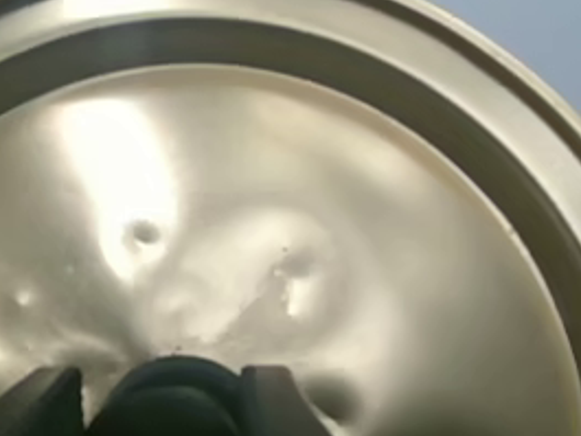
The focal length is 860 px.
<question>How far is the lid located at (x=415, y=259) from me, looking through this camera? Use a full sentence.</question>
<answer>The picture puts the lid located at (x=415, y=259) at a depth of 15.1cm.</answer>
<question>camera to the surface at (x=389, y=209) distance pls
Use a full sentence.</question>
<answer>Seen from the camera, the surface at (x=389, y=209) lies at a depth of 15.2cm.</answer>
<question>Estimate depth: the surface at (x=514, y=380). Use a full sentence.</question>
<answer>Along the camera's viewing axis, the surface at (x=514, y=380) is 14.8cm out.</answer>
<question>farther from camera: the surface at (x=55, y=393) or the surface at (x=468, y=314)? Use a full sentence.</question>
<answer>From the camera's viewpoint, the farther of the surface at (x=55, y=393) and the surface at (x=468, y=314) is the surface at (x=468, y=314).</answer>
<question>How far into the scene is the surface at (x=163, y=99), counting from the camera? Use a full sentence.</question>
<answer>From where the picture was taken, the surface at (x=163, y=99) is about 15.4cm away.</answer>
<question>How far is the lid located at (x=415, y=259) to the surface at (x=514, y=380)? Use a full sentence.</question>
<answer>In the real scene, the lid located at (x=415, y=259) and the surface at (x=514, y=380) are separated by 2.6cm, point to point.</answer>
